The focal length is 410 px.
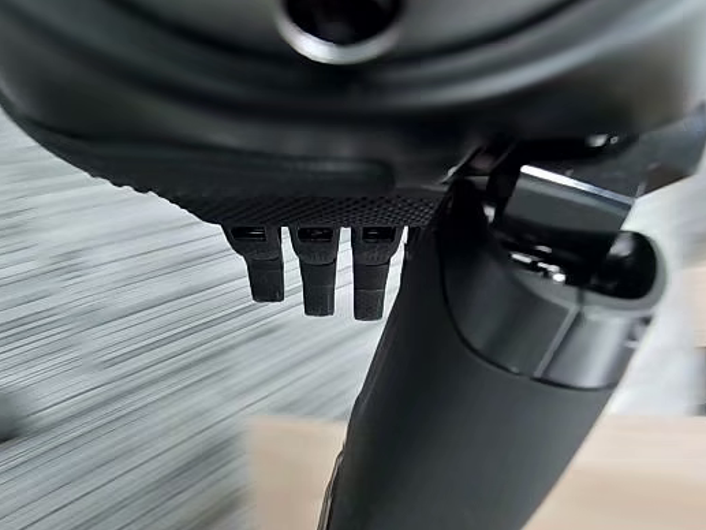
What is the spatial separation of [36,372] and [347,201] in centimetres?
61.3

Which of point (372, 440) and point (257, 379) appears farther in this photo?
point (257, 379)

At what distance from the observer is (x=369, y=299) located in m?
0.172

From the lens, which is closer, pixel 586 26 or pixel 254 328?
pixel 586 26

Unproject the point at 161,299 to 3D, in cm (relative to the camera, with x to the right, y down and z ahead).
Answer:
(-28.8, 5.3, 62.4)

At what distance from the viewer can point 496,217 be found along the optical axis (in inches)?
2.46

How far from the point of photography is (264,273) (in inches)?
5.64

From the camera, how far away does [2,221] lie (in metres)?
0.532

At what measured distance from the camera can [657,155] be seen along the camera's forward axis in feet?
0.188

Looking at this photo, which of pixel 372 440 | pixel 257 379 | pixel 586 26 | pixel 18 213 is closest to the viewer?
pixel 586 26

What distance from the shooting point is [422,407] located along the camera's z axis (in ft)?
0.212

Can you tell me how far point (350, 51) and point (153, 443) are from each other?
0.663m

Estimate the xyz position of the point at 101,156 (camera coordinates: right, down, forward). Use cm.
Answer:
(-3.7, -1.6, 6.2)

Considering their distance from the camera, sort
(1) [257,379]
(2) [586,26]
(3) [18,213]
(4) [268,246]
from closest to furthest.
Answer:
(2) [586,26] < (4) [268,246] < (3) [18,213] < (1) [257,379]

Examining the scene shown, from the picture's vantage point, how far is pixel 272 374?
705 millimetres

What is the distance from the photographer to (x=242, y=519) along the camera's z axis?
2.060 feet

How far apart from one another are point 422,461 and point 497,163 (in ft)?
0.157

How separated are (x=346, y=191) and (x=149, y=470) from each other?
651 mm

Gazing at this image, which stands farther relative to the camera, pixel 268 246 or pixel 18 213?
pixel 18 213

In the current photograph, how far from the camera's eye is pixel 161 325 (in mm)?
617

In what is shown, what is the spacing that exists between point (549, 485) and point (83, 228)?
662mm

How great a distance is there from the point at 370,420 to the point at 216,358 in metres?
0.635

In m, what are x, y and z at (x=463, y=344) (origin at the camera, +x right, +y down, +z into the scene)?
(0.016, 0.012, 0.060)
